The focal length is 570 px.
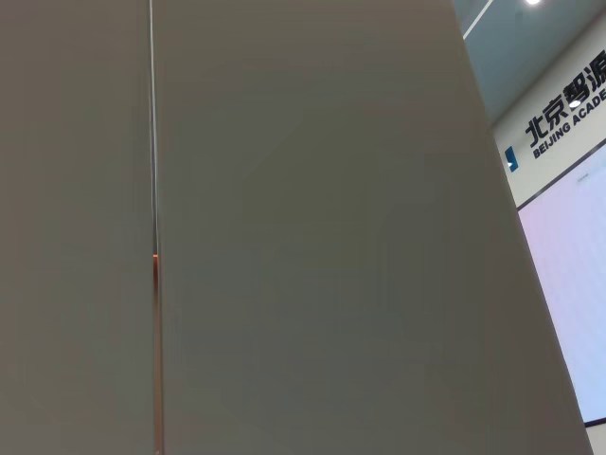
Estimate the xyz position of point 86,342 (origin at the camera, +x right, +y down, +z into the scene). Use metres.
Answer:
(-0.168, 0.086, 0.436)

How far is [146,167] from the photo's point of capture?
514 millimetres

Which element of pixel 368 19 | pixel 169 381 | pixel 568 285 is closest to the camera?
pixel 169 381

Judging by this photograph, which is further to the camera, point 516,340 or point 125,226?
point 516,340

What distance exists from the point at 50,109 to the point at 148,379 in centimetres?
25.4

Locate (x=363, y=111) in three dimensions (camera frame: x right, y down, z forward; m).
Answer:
(0.059, -0.129, 0.628)

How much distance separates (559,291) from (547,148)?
5.161ft

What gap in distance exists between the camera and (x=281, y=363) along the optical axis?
478 mm

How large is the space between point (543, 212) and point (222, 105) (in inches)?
236.40

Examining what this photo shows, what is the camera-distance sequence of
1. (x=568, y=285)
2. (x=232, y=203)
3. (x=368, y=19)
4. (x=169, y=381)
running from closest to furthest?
(x=169, y=381) → (x=232, y=203) → (x=368, y=19) → (x=568, y=285)

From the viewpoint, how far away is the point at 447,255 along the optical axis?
58.3 centimetres

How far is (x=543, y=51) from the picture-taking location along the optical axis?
5868 mm

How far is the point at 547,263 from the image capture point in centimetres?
583.4

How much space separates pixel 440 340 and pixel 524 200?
20.281 ft

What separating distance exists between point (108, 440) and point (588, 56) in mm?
6386

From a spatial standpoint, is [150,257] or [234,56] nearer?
[150,257]

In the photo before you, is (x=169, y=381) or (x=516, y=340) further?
(x=516, y=340)

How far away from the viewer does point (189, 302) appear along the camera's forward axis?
0.474m

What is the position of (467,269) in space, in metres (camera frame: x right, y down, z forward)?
(0.160, 0.041, 0.583)

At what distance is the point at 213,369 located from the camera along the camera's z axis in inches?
18.02

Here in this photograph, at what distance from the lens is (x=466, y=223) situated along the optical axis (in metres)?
0.609

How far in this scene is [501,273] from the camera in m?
0.596

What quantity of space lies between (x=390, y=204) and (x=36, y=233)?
1.072ft
